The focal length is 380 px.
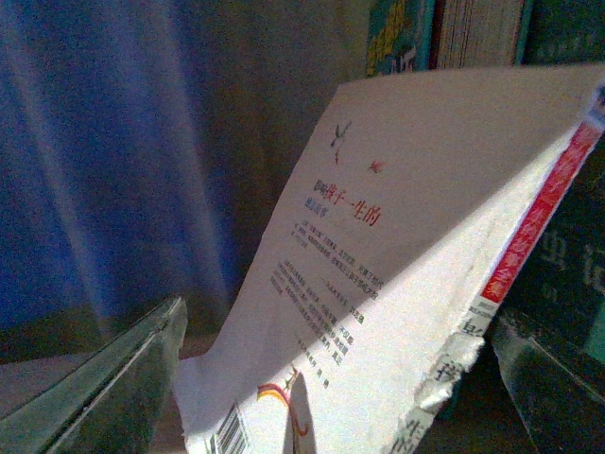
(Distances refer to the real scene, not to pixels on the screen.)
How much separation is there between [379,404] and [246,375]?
0.095 metres

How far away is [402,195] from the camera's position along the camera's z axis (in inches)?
4.70

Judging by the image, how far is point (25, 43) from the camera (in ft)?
1.138

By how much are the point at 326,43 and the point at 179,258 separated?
28.8 cm

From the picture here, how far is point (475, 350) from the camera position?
86 millimetres

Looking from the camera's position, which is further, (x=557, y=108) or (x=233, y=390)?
(x=233, y=390)

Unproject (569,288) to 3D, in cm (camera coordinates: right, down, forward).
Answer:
(11.5, 2.4, 16.0)

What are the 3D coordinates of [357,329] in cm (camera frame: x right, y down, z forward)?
(1.7, 3.0, 11.6)

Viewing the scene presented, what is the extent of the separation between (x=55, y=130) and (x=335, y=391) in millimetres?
398

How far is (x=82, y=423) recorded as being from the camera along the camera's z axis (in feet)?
0.204

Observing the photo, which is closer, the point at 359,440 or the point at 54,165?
the point at 359,440

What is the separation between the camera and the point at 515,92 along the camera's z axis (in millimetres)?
90

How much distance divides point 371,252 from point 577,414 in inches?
2.62

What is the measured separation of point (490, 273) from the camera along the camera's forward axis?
82mm

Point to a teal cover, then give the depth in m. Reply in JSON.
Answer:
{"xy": [425, 30], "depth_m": 0.160}

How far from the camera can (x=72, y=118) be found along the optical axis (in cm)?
37.6

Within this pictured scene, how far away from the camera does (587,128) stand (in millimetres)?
74

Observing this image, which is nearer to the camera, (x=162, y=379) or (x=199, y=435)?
(x=162, y=379)
